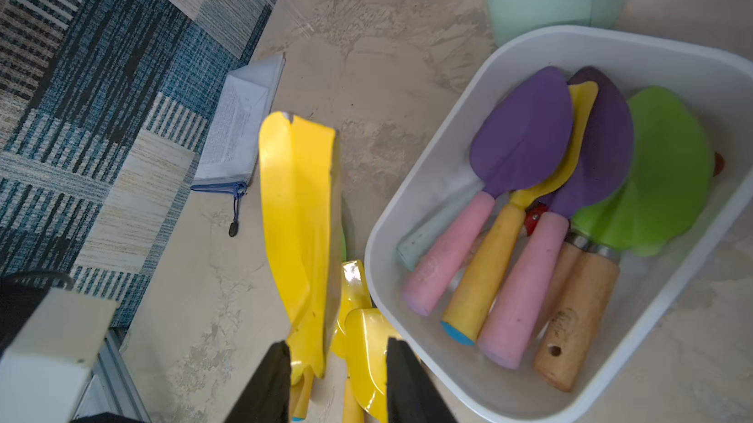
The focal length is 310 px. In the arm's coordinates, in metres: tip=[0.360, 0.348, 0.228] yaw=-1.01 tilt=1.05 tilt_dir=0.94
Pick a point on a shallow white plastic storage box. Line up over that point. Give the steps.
Shallow white plastic storage box: pixel (434, 170)
Spot straight below the gripper: (461, 358)
Offset right in the image: about 0.000 m
Offset up in the image: about 0.138 m
Image right, in the arm's axes = (cos(yaw), sin(yaw)) = (cos(-1.01), sin(-1.01)) = (0.532, -0.847)
Image up, in the arm's axes = (-sin(yaw), cos(yaw)) = (0.847, 0.532)
Move = offset right * image right + offset up * image up = 0.000 * (0.532, -0.847) + 0.138 * (0.847, 0.532) = (0.117, 0.073) m
Goal = tip + move = (0.360, 0.348) + (0.117, 0.073) = (0.477, 0.421) m
Length of the move = sqrt(0.117^2 + 0.073^2) = 0.138 m
Lined up to begin with (within 0.02 m)? 0.138 >= 0.02, so no
